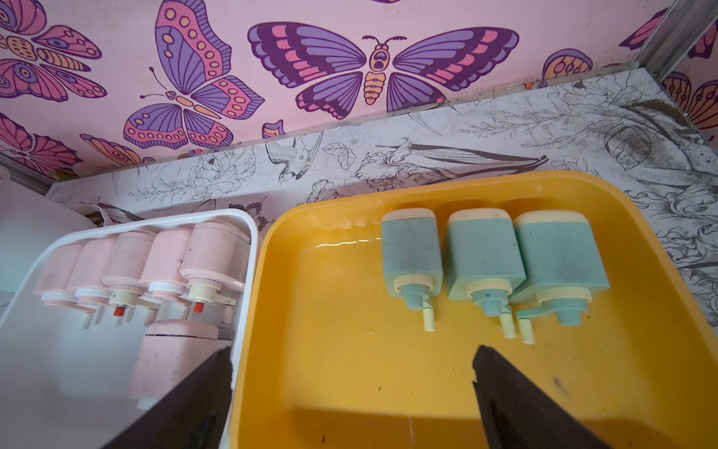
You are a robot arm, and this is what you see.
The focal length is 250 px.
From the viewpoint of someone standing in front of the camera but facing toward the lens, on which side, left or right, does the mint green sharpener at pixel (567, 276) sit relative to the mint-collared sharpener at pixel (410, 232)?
left
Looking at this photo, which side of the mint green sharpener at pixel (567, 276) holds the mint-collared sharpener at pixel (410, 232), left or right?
left
